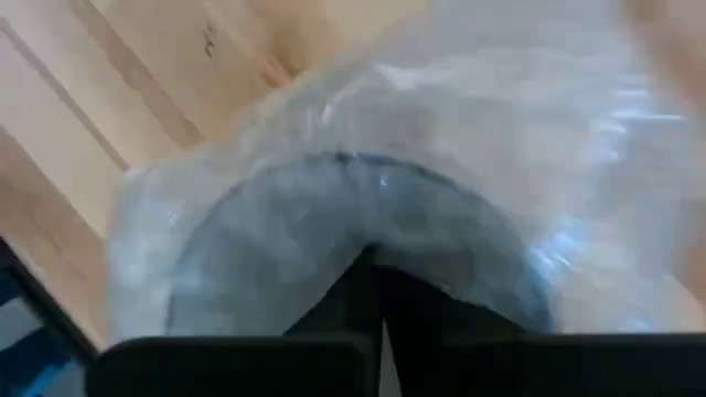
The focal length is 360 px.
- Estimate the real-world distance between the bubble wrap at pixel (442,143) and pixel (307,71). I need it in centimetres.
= 7.5
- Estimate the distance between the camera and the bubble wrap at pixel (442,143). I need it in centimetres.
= 17.3
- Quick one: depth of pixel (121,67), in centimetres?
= 18.9
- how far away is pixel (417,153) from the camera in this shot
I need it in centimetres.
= 17.6
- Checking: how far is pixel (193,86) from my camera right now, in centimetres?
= 18.5
